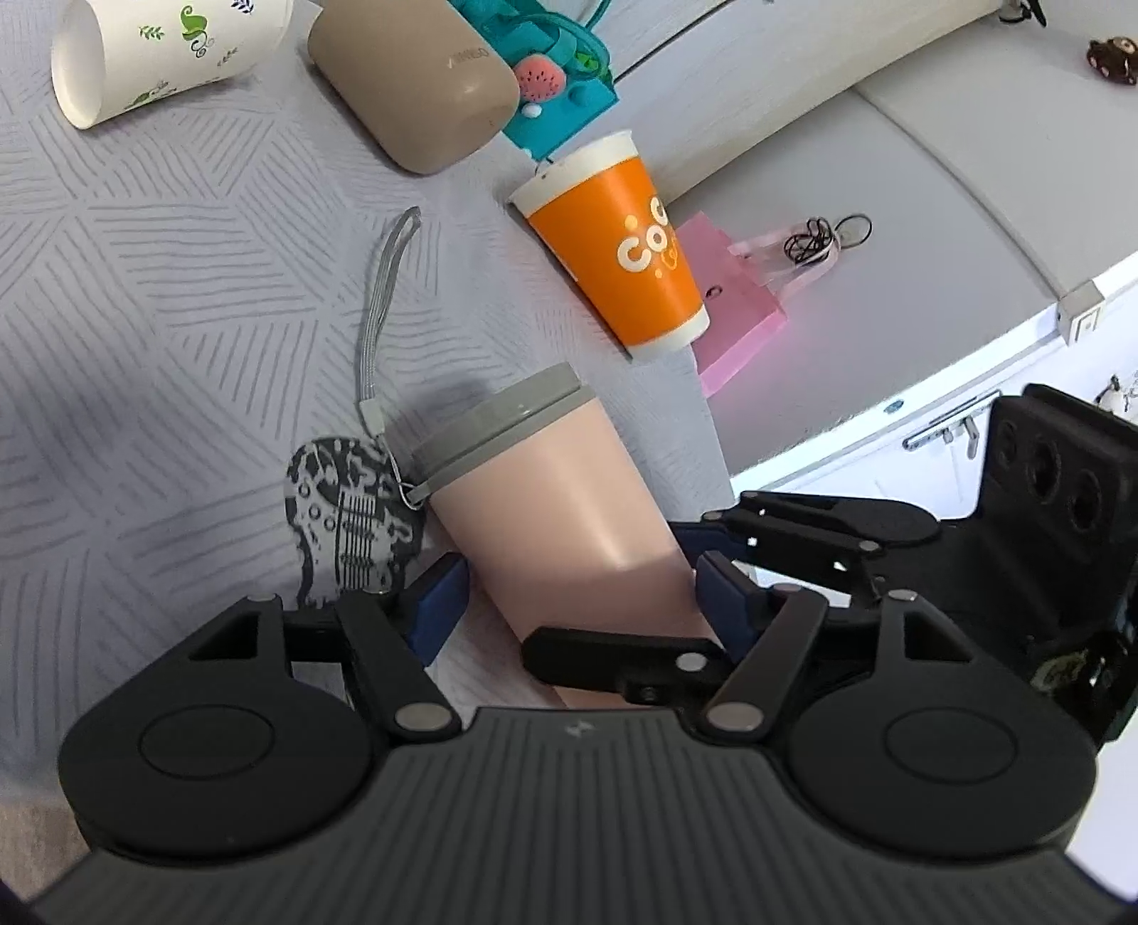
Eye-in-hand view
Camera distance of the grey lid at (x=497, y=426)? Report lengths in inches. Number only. 5.5
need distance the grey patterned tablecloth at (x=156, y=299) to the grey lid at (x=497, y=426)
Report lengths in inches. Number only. 4.3
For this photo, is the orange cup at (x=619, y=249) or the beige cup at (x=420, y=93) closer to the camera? beige cup
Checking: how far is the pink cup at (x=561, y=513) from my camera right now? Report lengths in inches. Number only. 5.6
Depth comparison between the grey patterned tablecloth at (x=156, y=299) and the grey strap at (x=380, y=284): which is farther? grey strap
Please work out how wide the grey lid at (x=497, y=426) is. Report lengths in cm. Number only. 1.4
